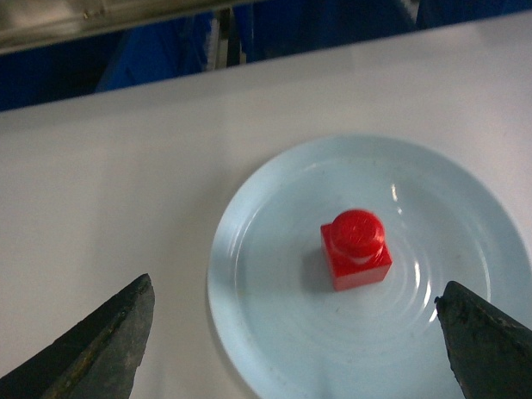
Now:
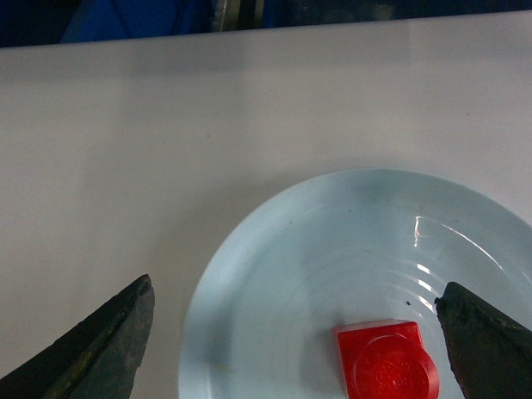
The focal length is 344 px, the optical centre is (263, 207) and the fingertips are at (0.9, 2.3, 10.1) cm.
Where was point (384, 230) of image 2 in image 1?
[349, 181]
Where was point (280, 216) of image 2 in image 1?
[272, 180]
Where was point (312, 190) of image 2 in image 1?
[293, 157]
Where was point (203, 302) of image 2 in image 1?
[222, 243]
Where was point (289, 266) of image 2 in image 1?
[283, 214]
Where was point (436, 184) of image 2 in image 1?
[380, 143]
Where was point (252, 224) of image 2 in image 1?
[252, 187]
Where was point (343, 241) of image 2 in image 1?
[321, 192]
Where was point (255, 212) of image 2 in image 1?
[252, 177]
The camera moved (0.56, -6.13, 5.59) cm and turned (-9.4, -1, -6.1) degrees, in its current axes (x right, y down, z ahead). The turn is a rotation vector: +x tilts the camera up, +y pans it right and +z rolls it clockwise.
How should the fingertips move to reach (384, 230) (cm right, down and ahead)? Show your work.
Match in image 1: (349, 181)
Lens distortion: small
Without the rotation = (349, 181) rotated by (9.4, 1, 6.1) degrees = (363, 133)
Shift in y = 133 - 230 = -97 px
Pixels from centre = 133 - 207 = -74 px
Depth = (focal length × move down - pixels from centre × move ahead) / shift = (344 × (-6.13) - (-74) × 5.59) / (-97) = (-2108.72 - (-413.66)) / (-97) = -1695.06 / (-97) = 17.5 cm
Right of the camera = (x - centre x) × depth / focal length = (384 - 263) × 17.5 / 344 = 6.2 cm
Down from the camera = (y - centre y) × depth / focal length = (230 - 207) × 17.5 / 344 = 1.2 cm
From the fingertips = (right, down, depth) - fingertips = (6.2, 1.2, 17.5) - (0.9, 2.3, 10.1) = (5.3, -1.1, 7.4) cm
Between the fingers? no
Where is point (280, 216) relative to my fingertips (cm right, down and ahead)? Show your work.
Match in image 1: (272, 180)
Lens distortion: small
Without the rotation = (272, 180) rotated by (9.4, 1, 6.1) degrees = (284, 123)
Shift in y = 123 - 216 = -93 px
Pixels from centre = 123 - 207 = -84 px
Depth = (focal length × move down - pixels from centre × move ahead) / shift = (344 × (-6.13) - (-84) × 5.59) / (-93) = (-2108.72 - (-469.56)) / (-93) = -1639.16 / (-93) = 17.6 cm
Right of the camera = (x - centre x) × depth / focal length = (280 - 263) × 17.6 / 344 = 0.9 cm
Down from the camera = (y - centre y) × depth / focal length = (216 - 207) × 17.6 / 344 = 0.5 cm
From the fingertips = (right, down, depth) - fingertips = (0.9, 0.5, 17.6) - (0.9, 2.3, 10.1) = (0.0, -1.8, 7.5) cm
Between the fingers? no
